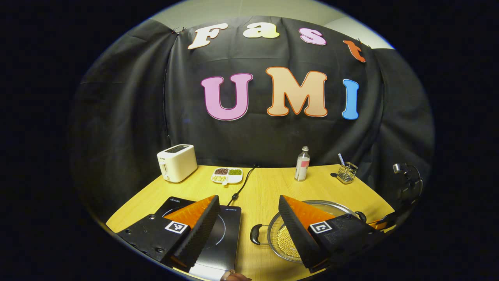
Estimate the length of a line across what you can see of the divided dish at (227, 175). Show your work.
Actual span ≈ 15.3 cm
Edge pixels: (211, 176), (242, 176)
Span in pixels = 242 - 211 = 31 px
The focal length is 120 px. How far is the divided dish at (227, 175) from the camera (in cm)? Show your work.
Depth = focal length * actual span / span in pixels = 120 * 15.3 / 31 = 59.2 cm
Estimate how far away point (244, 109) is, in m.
0.65
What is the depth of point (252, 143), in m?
0.70
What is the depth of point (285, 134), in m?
0.67
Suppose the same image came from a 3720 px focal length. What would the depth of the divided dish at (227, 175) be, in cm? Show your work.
Depth = focal length * actual span / span in pixels = 3720 * 15.3 / 31 = 1836.0 cm
